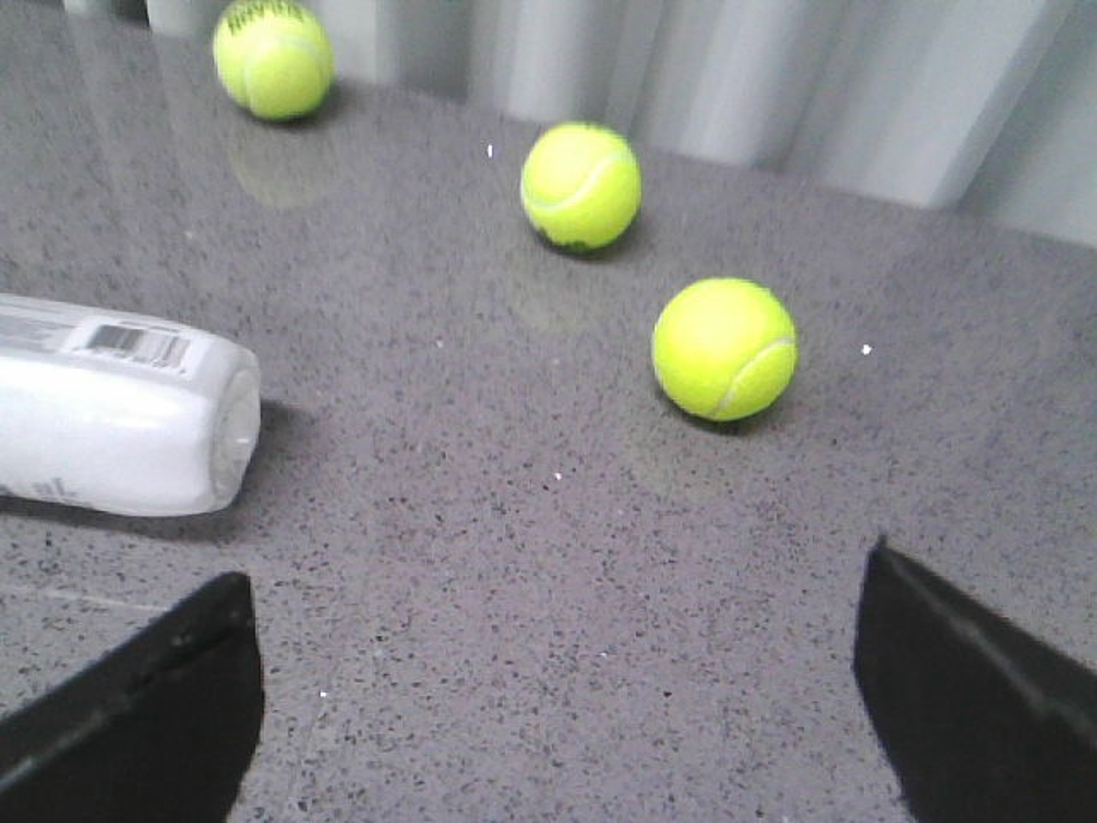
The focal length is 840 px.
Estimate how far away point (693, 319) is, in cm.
37.9
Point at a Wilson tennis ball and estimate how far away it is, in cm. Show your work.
Position in the image: (271, 50)
Opposite edges: (215, 60), (333, 60)
Size in the image = 333 - 215 = 118 px
True size ~ 6.8 cm
Distance = focal length * true size / size in the image = 840 * 6.8 / 118 = 48.4 cm
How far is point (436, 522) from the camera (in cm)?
34.8
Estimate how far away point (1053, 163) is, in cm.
58.3
